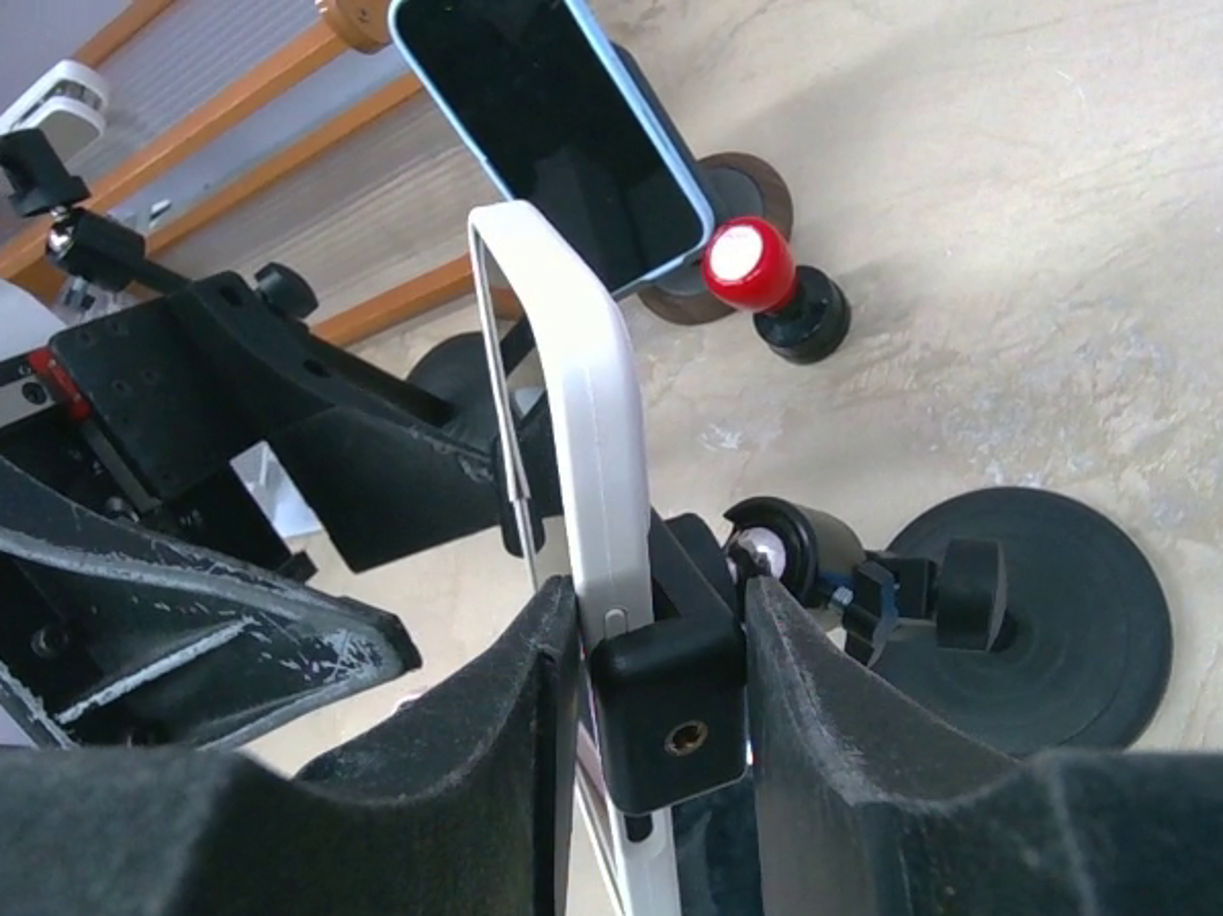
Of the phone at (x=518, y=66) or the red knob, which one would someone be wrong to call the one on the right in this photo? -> The phone.
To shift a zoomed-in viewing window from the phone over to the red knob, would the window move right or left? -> Right.
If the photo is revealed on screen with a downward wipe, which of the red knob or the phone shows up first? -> The phone.
